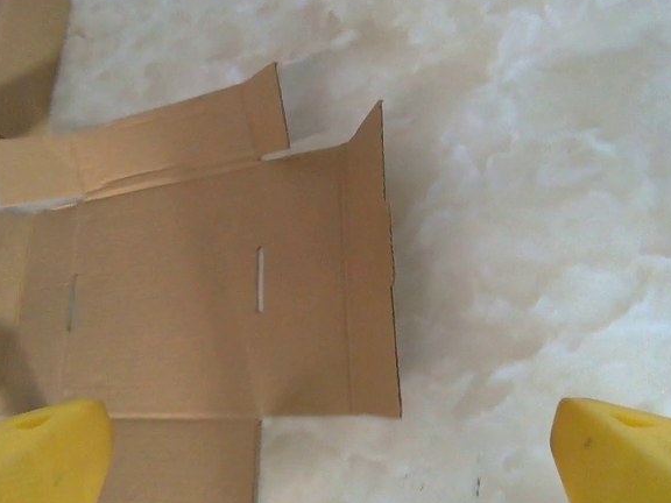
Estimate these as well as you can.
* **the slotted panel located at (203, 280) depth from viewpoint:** 11.1in.
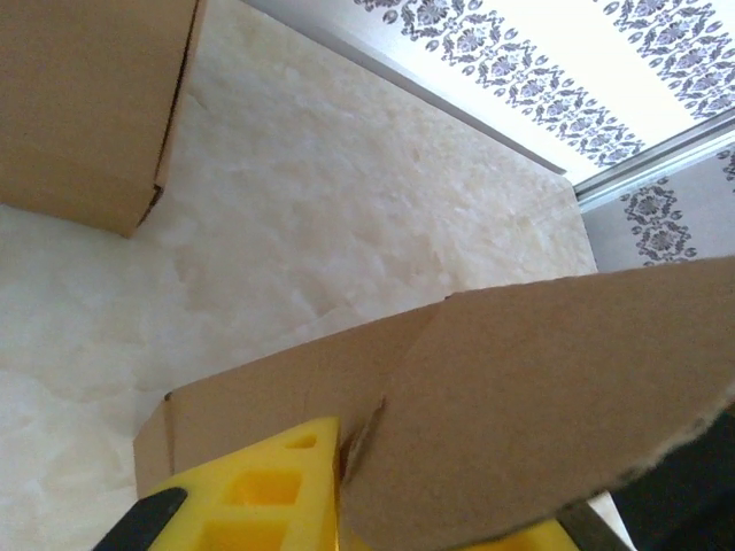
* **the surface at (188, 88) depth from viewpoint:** 12.0in.
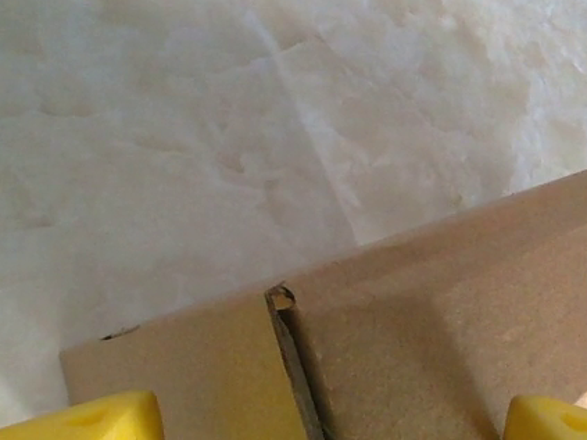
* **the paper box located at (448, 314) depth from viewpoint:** 3.6in.
